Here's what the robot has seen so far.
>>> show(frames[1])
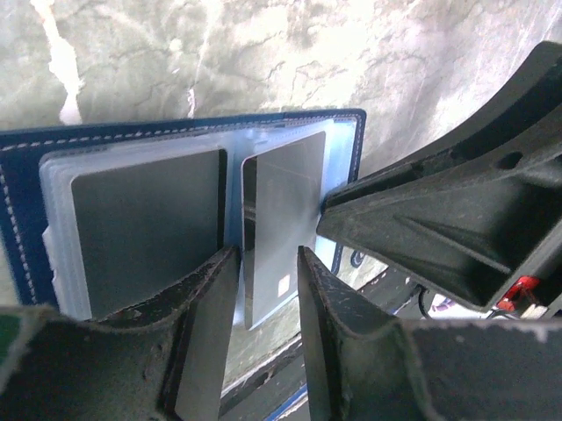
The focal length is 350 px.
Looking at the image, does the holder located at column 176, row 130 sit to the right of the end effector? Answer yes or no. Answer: no
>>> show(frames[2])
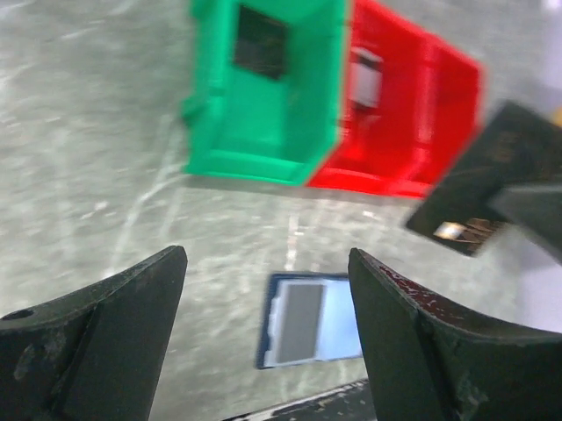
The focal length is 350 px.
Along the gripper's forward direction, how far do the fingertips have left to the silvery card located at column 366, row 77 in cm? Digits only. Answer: 29.7
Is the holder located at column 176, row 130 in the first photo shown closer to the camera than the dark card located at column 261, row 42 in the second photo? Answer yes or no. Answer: yes
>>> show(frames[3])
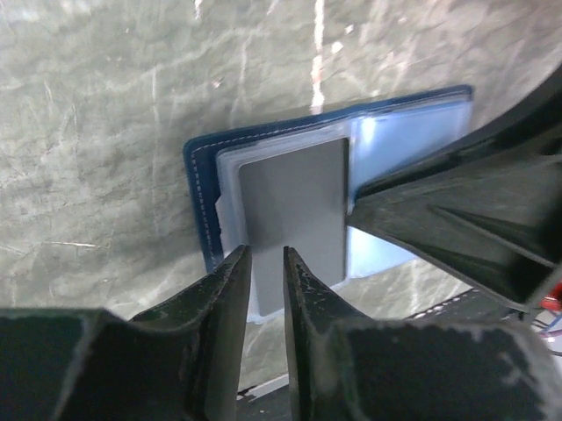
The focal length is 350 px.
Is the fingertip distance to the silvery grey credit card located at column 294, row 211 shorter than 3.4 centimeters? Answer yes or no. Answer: yes
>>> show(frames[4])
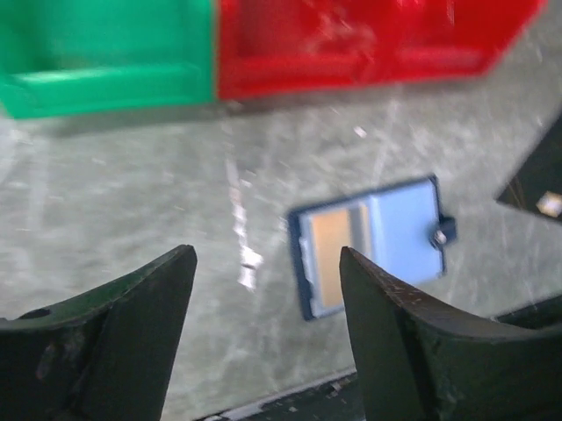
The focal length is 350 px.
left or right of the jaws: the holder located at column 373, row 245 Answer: right
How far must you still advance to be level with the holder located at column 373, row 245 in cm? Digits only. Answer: 10.1
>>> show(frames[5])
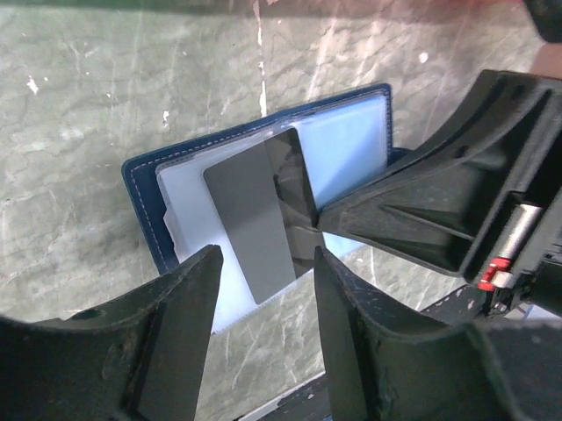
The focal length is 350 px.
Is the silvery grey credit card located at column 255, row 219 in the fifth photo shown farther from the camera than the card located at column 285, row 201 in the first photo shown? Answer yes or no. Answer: yes
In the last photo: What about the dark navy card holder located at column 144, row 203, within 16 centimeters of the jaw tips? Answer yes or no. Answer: yes
